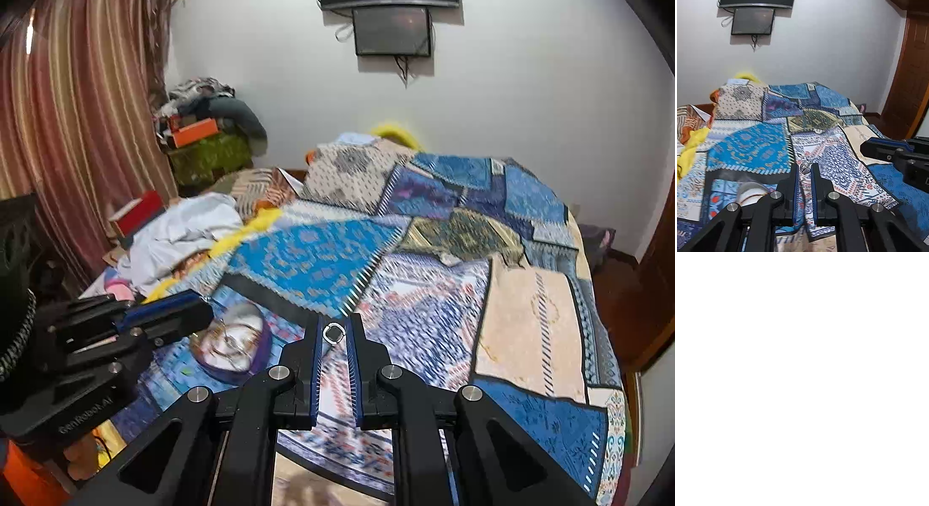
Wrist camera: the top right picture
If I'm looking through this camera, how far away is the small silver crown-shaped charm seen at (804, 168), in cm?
32.9 centimeters.
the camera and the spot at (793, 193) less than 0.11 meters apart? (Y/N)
Y
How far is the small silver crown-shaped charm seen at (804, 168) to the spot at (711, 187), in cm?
Roughly 21.9 centimeters.
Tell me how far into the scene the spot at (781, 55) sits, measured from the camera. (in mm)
The camera is 1341 millimeters from the spot at (781, 55).
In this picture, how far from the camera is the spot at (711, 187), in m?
That's 0.228 meters.
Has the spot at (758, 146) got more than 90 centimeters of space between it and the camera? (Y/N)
N
